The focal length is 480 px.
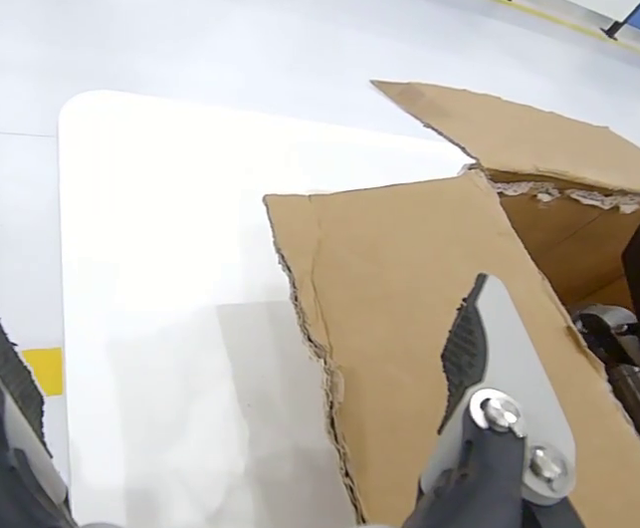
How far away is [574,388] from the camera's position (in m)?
0.212

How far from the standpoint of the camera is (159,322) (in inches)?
11.75

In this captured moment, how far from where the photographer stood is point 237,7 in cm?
192.7

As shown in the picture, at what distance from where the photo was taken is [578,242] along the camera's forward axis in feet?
1.319

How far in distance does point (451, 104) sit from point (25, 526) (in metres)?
0.331

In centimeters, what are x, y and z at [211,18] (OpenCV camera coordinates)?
(-41.5, -96.1, 179.4)

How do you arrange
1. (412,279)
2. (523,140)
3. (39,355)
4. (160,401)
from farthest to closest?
1. (39,355)
2. (523,140)
3. (160,401)
4. (412,279)

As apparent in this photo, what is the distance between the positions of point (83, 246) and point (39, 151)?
1.003 m

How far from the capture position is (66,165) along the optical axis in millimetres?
328

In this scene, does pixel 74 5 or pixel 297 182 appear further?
pixel 74 5

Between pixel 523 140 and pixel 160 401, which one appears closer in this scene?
pixel 160 401

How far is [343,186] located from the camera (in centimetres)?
47.1

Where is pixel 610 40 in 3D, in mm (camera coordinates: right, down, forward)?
(2561, -1977, 4531)

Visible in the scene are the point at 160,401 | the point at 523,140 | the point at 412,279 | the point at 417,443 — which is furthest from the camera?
the point at 523,140

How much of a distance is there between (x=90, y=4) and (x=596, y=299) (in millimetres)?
1719

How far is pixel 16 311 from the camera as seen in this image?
2.862ft

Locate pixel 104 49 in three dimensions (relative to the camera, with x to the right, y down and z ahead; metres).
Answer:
(-0.682, -0.689, 1.412)

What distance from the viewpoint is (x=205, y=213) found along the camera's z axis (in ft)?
1.208

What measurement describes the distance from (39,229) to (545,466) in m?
1.126

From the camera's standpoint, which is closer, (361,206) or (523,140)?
(361,206)

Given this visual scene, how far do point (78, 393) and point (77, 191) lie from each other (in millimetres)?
149

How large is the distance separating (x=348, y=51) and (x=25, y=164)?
156.5cm

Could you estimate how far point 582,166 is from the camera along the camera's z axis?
13.56 inches
